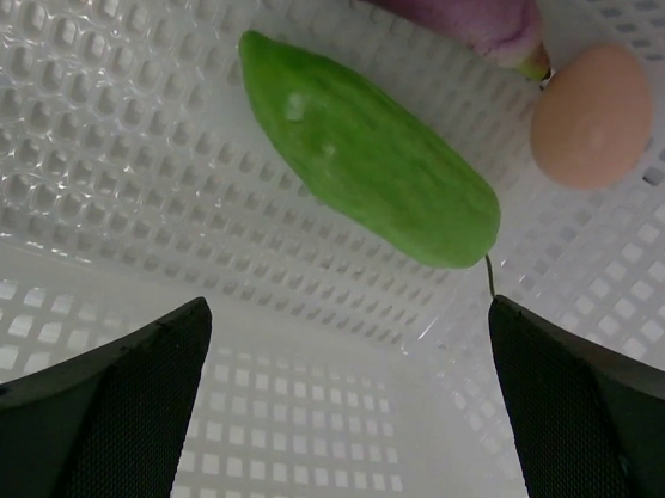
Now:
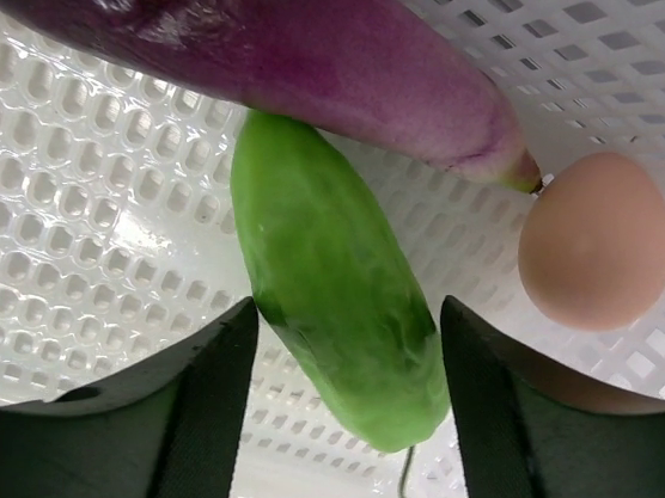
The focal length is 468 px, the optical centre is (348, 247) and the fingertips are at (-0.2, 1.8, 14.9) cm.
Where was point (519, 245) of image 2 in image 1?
[531, 130]
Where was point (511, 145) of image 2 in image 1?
[535, 32]
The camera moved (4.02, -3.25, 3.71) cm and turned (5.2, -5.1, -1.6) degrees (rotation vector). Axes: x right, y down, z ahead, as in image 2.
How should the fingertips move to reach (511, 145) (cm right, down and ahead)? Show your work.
In image 1: (535, 32)
Lens distortion: small
Corrected for the turn = (535, 32) rotated by (-5.2, 5.1, 1.6) degrees = (583, 80)
Shift in x = 583 − 511 = 72 px
Pixels from centre = 583 − 348 = 235 px
Depth = (focal length × move right − pixels from centre × move ahead) ÷ shift = (468 × 4.02 − 235 × 3.71) ÷ 72 = (1881.36 − 871.85) ÷ 72 = 1009.51 ÷ 72 = 14.0 cm
Right of the camera = (x − centre x) × depth ÷ focal length = (511 − 348) × 14.0 ÷ 468 = 4.9 cm
Down from the camera = (y − centre y) × depth ÷ focal length = (145 − 247) × 14.0 ÷ 468 = -3.1 cm
From the fingertips = (right, down, depth) − fingertips = (4.9, -3.1, 14.0) − (-0.2, 1.8, 14.9) = (5.1, -4.9, -0.9) cm
If I closed now, would that point be between the fingertips? no
